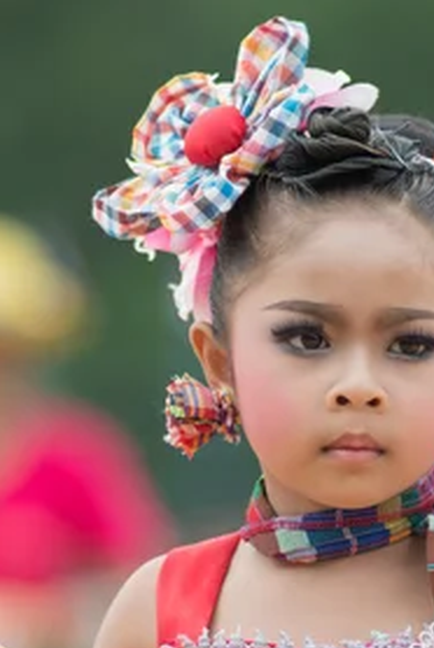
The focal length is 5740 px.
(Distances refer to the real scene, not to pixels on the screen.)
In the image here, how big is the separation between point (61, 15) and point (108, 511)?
96.7 ft

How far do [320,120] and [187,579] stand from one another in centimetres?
52

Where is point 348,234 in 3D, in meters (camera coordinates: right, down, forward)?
(0.14, -0.09, 5.95)

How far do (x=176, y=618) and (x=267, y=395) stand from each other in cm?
27

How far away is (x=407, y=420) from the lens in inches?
232

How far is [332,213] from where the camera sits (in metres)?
5.99

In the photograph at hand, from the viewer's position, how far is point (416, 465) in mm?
5945

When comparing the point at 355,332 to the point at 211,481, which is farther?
the point at 211,481

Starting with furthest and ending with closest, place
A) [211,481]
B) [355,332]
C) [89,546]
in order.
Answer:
[211,481]
[89,546]
[355,332]

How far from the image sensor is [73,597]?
46.3ft

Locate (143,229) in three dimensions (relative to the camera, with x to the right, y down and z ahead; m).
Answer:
(-0.08, -0.11, 6.39)

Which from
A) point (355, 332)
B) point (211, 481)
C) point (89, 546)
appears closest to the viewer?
point (355, 332)

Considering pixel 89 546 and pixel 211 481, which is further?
pixel 211 481

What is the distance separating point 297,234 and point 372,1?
3822cm

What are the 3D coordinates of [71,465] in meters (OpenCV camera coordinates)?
(-0.38, 0.37, 14.85)

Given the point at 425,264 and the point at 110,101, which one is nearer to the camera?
the point at 425,264

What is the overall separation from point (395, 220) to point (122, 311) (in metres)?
36.1

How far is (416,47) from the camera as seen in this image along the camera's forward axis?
146 feet

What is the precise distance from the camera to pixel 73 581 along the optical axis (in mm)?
14518

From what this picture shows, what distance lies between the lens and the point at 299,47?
6298 mm

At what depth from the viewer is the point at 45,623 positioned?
1326 cm

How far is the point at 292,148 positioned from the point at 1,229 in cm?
1113

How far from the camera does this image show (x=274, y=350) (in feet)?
19.6
